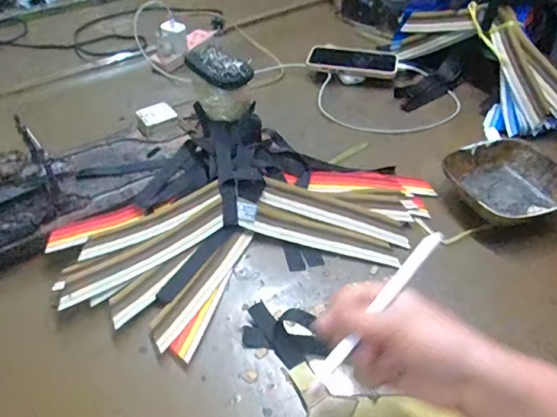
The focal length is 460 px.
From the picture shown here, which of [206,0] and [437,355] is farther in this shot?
[206,0]

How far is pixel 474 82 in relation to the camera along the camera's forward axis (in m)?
0.74

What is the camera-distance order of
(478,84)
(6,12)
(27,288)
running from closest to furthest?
(27,288), (478,84), (6,12)

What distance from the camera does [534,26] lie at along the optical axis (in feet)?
2.22

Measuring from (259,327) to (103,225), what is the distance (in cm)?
21.9

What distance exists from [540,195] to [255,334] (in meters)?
0.37

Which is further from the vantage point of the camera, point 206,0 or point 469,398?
point 206,0

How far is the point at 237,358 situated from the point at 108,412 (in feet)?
0.37

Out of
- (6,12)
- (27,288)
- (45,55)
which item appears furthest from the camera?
(6,12)

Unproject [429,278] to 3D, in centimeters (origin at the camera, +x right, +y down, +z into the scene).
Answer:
(15.7, 7.3, 47.6)

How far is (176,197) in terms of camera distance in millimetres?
549

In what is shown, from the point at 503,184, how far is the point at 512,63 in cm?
19.9

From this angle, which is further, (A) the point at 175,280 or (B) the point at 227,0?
(B) the point at 227,0

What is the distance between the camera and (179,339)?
41.9 centimetres

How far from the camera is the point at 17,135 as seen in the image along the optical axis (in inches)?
33.45

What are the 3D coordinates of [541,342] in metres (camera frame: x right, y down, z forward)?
(0.244, 0.124, 0.422)

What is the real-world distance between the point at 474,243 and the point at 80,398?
0.42 meters

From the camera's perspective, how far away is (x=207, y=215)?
20.44 inches

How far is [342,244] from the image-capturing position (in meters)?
0.51

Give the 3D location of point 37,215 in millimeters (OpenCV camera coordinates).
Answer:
(-265, 8, 501)

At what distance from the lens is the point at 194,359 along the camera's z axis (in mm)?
409

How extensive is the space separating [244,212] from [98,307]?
7.13 inches

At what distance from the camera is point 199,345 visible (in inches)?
16.50
